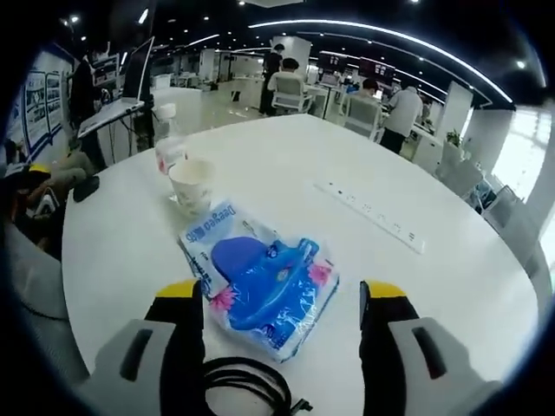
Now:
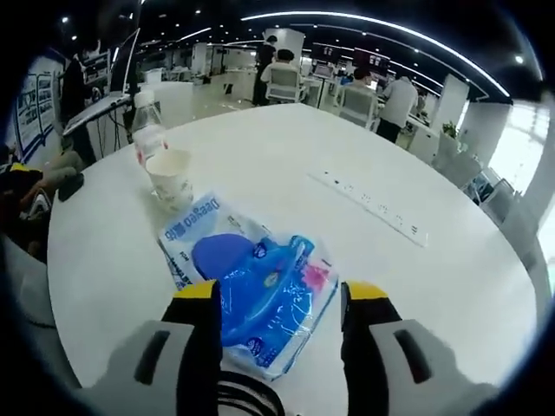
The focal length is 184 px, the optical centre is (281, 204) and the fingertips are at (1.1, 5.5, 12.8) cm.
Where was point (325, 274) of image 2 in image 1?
[328, 272]
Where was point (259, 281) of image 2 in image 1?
[272, 276]
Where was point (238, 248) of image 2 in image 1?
[252, 249]
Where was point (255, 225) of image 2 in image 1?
[267, 230]
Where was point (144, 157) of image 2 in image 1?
[166, 165]
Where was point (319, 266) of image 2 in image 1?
[323, 265]
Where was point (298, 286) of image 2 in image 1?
[305, 280]
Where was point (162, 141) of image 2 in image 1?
[183, 152]
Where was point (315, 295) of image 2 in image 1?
[319, 290]
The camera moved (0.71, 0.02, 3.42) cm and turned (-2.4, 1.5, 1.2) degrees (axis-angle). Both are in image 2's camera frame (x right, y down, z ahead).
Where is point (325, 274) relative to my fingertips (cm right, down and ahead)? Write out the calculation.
In image 1: (328, 272)
Lens distortion: too large to triangulate
Depth by eye ≈ 18.3 cm
Right of the camera ≈ 4.8 cm
Down from the camera ≈ 7.5 cm
Offset = (right, down, depth) − fingertips = (4.8, 7.5, 18.3) − (1.1, 5.5, 12.8) = (3.7, 2.0, 5.5) cm
Between the fingers? no
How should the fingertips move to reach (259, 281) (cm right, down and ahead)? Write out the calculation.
In image 1: (272, 276)
Lens distortion: small
Corrected for the turn = (272, 276) rotated by (2.4, -1.5, -1.2) degrees = (269, 268)
Disparity in y = 268 − 281 = -13 px
Pixels from centre = 268 − 204 = 64 px
Depth = (focal length × move down − pixels from centre × move ahead) ÷ disparity = (184 × 0.02 − 64 × 3.42) ÷ (-13) = (3.68 − 218.88) ÷ (-13) = -215.2 ÷ (-13) = 16.6 cm
Right of the camera ≈ -2.0 cm
Down from the camera ≈ 7.4 cm
Offset = (right, down, depth) − fingertips = (-2.0, 7.4, 16.6) − (1.1, 5.5, 12.8) = (-3.1, 1.9, 3.8) cm
Between the fingers? no
